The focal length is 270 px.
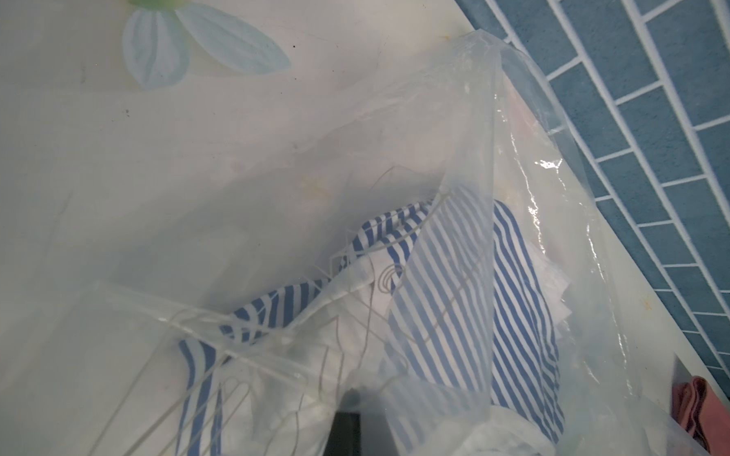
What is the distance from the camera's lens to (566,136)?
33.3cm

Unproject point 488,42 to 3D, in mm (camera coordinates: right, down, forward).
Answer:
(128, -181, 290)

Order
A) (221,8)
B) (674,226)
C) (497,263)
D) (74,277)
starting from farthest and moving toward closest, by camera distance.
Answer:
(674,226), (497,263), (221,8), (74,277)

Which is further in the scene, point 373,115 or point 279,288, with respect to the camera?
point 373,115

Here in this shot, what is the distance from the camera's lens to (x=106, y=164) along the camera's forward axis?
0.126m

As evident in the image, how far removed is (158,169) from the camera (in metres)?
0.136

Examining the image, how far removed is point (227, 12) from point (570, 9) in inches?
11.29

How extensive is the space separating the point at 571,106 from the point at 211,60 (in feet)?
1.147

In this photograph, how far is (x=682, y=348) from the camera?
450mm

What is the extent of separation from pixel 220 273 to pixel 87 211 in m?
0.061

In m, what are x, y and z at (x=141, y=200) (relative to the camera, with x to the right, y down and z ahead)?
(-0.108, -0.012, 0.130)

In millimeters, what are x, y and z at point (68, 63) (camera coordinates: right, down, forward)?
(-138, -72, 125)

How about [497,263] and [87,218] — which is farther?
[497,263]

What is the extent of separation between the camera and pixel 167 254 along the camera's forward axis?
0.432 feet

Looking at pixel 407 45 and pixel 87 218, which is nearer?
pixel 87 218

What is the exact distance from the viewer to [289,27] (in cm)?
18.2

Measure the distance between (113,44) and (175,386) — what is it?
0.159 m

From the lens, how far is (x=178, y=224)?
0.136 meters

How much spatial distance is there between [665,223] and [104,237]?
561mm

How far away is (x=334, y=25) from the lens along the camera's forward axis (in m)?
0.199

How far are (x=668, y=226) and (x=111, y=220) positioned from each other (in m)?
0.565

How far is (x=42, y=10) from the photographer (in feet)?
0.404

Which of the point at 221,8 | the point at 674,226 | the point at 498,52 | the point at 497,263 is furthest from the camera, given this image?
the point at 674,226
